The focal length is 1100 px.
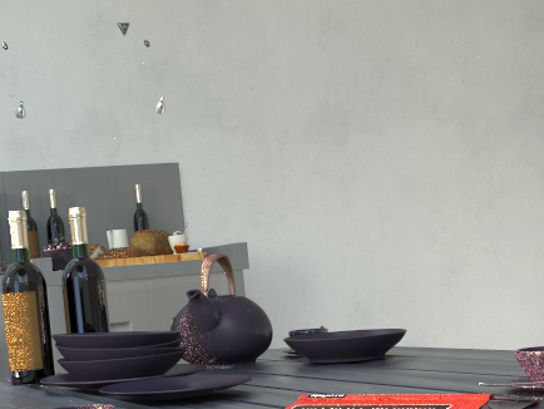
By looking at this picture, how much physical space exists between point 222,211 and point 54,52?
38.4 inches

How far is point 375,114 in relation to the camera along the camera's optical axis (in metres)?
5.16

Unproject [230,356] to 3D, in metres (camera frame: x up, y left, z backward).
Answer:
(-0.30, 0.08, -2.17)

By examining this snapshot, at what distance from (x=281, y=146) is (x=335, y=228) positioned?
1.44 ft

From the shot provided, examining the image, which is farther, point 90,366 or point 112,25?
point 112,25

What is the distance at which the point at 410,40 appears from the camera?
17.3 ft

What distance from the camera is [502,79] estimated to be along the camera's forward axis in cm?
550

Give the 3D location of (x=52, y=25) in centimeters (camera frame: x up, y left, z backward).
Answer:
(73, 89, -449)

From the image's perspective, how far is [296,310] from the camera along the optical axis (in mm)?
4872

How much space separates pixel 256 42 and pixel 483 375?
3385 mm

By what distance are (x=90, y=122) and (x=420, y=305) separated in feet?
5.70

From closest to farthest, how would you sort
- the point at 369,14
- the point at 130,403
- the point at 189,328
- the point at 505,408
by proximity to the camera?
1. the point at 505,408
2. the point at 130,403
3. the point at 189,328
4. the point at 369,14

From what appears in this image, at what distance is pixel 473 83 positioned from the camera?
5419mm

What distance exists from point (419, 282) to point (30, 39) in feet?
6.75

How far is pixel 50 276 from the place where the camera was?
3.79 meters

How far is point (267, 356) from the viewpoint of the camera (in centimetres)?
241

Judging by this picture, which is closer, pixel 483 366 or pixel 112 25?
pixel 483 366

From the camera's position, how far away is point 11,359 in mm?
2094

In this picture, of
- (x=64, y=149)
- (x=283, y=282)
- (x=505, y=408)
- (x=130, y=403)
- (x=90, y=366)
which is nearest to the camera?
(x=505, y=408)

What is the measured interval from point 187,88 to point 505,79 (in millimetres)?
1622

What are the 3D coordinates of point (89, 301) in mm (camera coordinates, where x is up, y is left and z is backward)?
(-192, 360, -2159)

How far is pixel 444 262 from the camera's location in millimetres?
5249

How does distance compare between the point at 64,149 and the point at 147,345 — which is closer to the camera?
the point at 147,345
